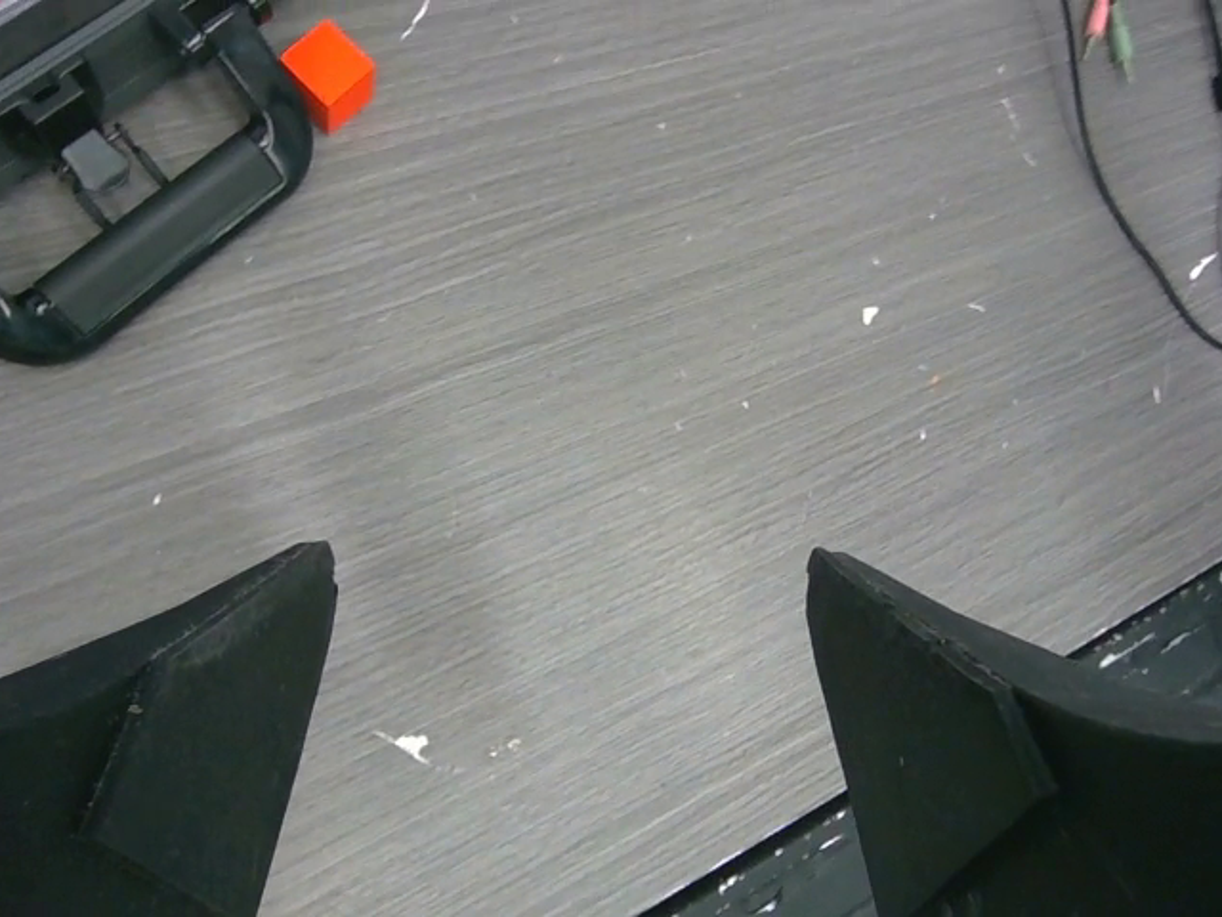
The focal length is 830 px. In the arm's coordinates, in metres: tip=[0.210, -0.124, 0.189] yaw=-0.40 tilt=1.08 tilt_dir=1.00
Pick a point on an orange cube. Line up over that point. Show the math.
Orange cube: pixel (327, 62)
Spot straight below the gripper: (435, 588)
Gap right in the image ≈ -0.050 m
Gap up in the image ≈ 0.192 m
Image right, in the arm's axes = (cos(yaw), sin(yaw)) = (cos(-0.40), sin(-0.40)) = (0.921, -0.389)
Image up, in the arm's axes = (-sin(yaw), cos(yaw)) = (0.389, 0.921)
Move = gap right × image right + gap up × image up = -0.050 × (0.921, -0.389) + 0.192 × (0.389, 0.921) = (0.029, 0.196) m
Goal = tip + move = (0.210, -0.124) + (0.029, 0.196) = (0.239, 0.072) m
Length of the move = √(0.029² + 0.196²) = 0.198 m
Already lined up (within 0.02 m)? 0.198 ≥ 0.02, so no
